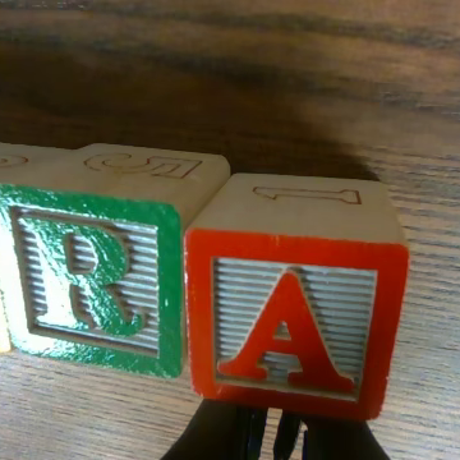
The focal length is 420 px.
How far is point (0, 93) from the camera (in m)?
0.086
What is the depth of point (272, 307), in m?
0.058
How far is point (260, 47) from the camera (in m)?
0.074
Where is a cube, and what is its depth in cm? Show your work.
Pixel: (295, 321)
Edge pixels: (187, 282), (400, 303)
Apparent size = sqrt((400 - 187)^2 + (303 - 282)^2) = 214 px
Physical size ≈ 2.9 cm
Depth = focal length * physical size / apparent size = 420 * 2.9 / 214 = 5.7 cm
